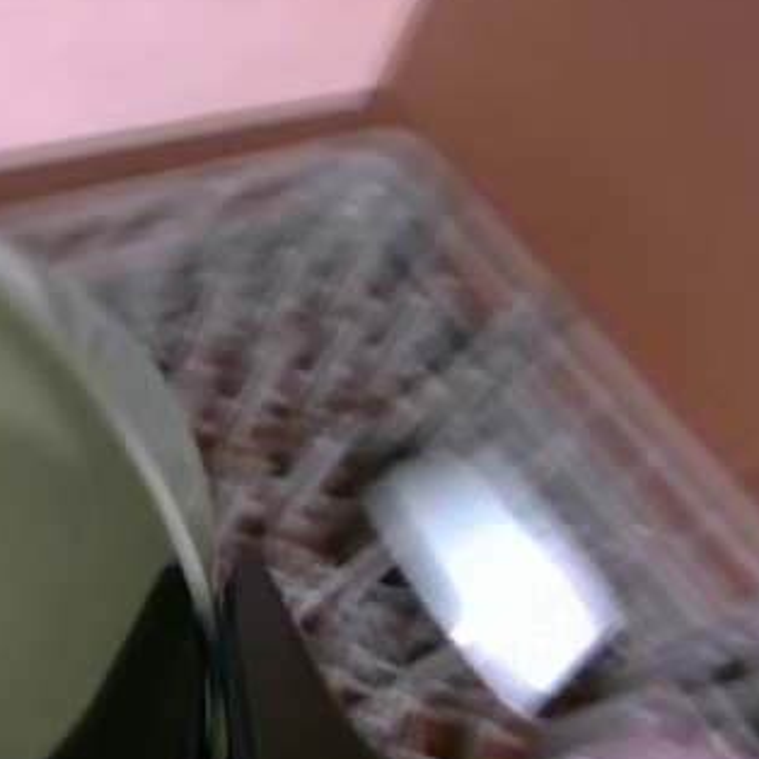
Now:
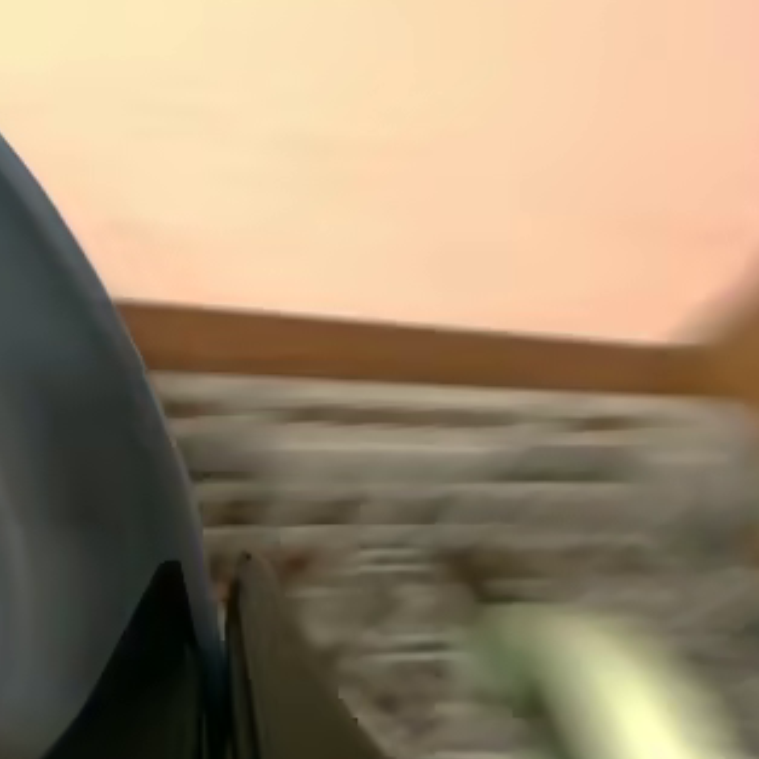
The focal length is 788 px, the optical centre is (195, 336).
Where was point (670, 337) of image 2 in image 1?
[359, 82]
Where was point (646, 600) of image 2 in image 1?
[341, 348]
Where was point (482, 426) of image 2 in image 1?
[140, 229]
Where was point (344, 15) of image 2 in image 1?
out of view
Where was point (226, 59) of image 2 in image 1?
out of view
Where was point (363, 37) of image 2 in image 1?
out of view
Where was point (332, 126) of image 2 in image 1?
out of view
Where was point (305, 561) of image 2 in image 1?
out of view
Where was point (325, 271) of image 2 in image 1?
out of view
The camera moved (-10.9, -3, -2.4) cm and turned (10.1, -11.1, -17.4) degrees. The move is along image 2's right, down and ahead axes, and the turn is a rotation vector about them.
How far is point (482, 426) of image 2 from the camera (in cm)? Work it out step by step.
Match in image 1: (140, 229)
Lens distortion: small
Corrected for the turn = (140, 229) rotated by (-10.1, 11.1, 17.4) degrees = (305, 378)
Parallax in x = 305 − 482 = -177 px
Pixels from centre = 305 − 195 = 110 px
Depth = (focal length × move right − pixels from centre × move ahead) ÷ parallax = (788 × (-10.9) − 110 × (-2.4)) ÷ (-177) = (-8589.2 − (-264)) ÷ (-177) = -8325.2 ÷ (-177) = 47.0 cm
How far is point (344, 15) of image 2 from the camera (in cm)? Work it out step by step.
Match in image 1: out of view, so can't triangulate
Depth ≈ 40.5 cm
